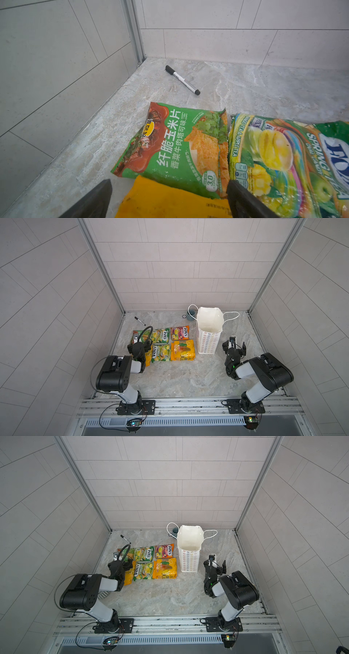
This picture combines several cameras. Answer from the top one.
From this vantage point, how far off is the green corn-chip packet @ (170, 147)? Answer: 16.7 centimeters.
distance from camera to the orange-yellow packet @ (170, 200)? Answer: 11.2 centimeters.
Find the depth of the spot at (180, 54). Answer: 42.6 centimeters.
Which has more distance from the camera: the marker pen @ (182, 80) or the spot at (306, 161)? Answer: The marker pen @ (182, 80).
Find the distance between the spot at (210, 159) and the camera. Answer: 15.3 centimeters.
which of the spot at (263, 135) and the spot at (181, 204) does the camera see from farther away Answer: The spot at (263, 135).
